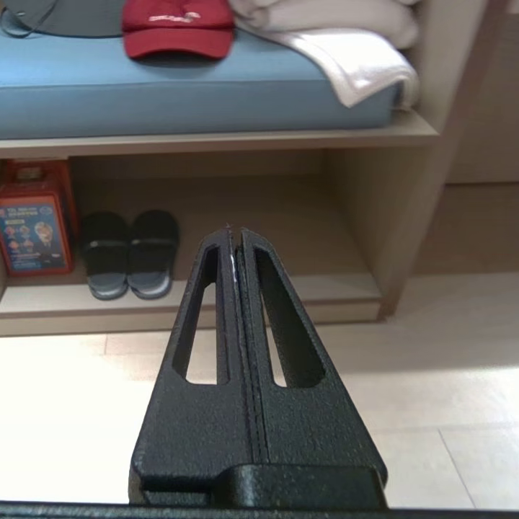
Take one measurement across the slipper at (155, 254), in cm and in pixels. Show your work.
Actual span ≈ 9.9 cm
Endpoints: (128, 252), (174, 257)
Span in pixels = √((174 − 128)² + (257 − 252)²) = 46 px
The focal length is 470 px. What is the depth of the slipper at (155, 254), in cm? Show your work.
Depth = focal length × actual span ÷ span in pixels = 470 × 9.9 ÷ 46 = 101.2 cm
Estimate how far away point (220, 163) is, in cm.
129.0
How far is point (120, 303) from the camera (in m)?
0.944
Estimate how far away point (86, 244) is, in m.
1.031
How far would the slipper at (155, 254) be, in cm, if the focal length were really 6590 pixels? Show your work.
Depth = focal length × actual span ÷ span in pixels = 6590 × 9.9 ÷ 46 = 1418.3 cm
